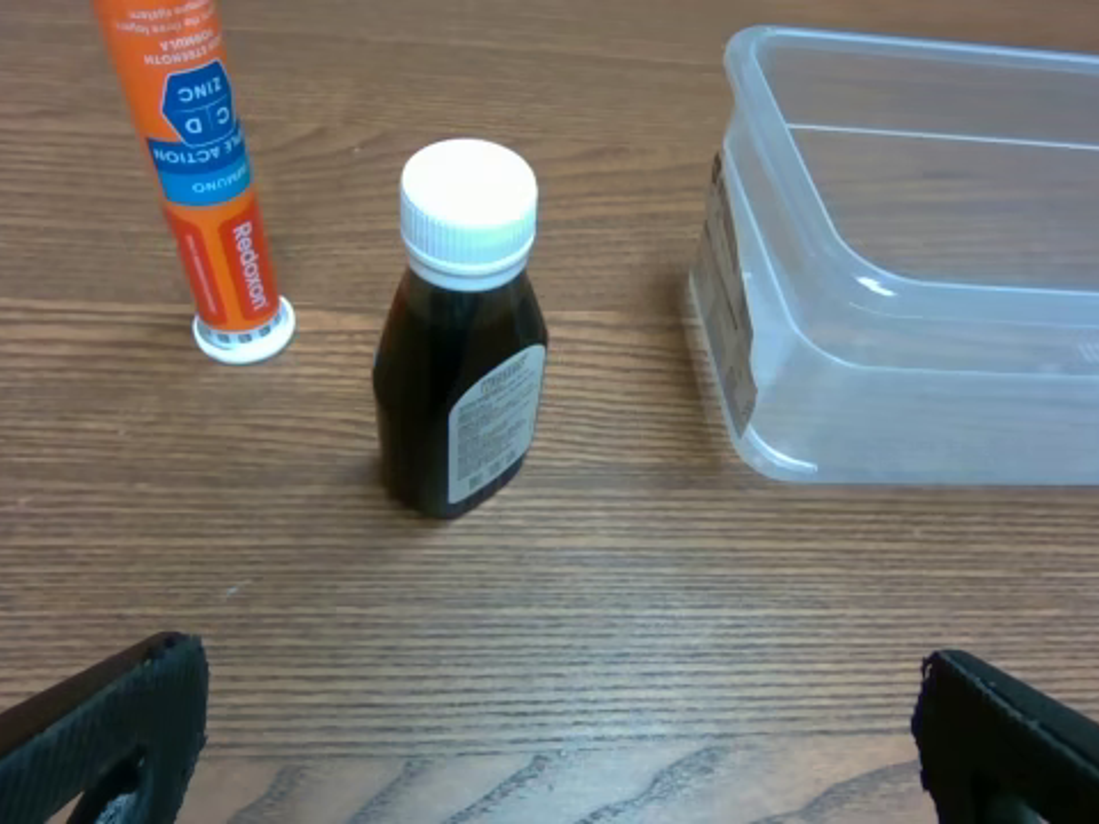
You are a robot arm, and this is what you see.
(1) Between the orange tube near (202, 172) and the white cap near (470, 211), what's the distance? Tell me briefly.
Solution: Around 9.8 centimeters, point to point.
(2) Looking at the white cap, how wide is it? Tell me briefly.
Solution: About 2.8 centimeters across.
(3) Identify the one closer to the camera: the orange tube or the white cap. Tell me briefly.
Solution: The white cap, by the look of it.
